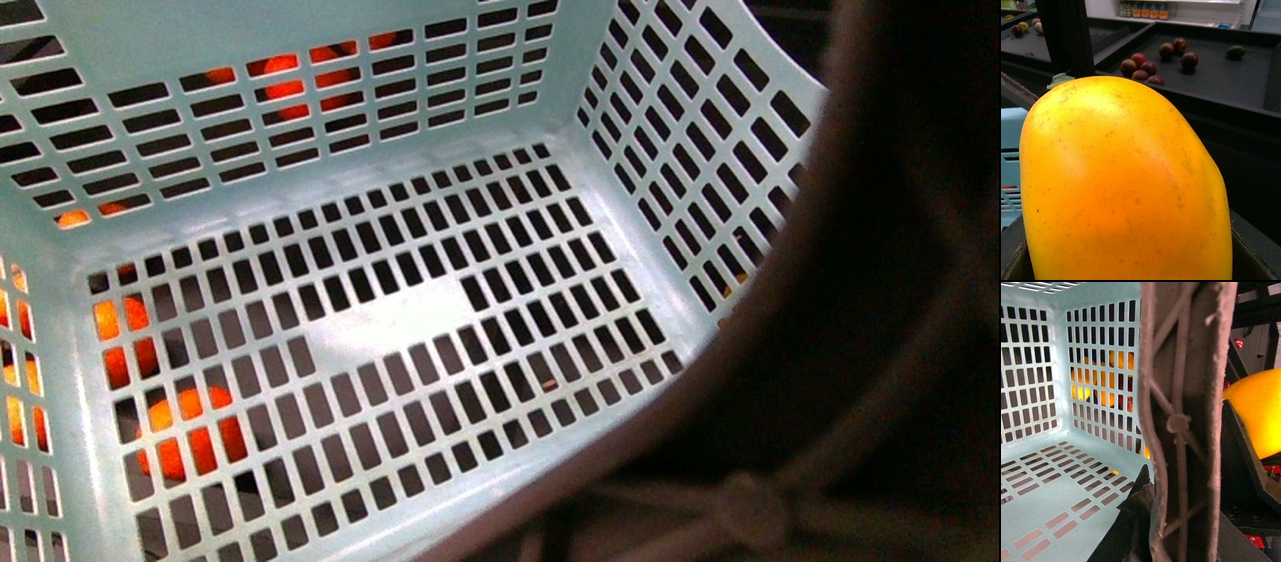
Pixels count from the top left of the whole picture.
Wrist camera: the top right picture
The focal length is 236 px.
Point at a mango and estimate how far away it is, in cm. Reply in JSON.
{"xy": [1120, 188], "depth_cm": 6.0}
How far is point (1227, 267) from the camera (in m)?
0.07
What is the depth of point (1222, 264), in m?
0.06
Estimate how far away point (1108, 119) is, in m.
0.06
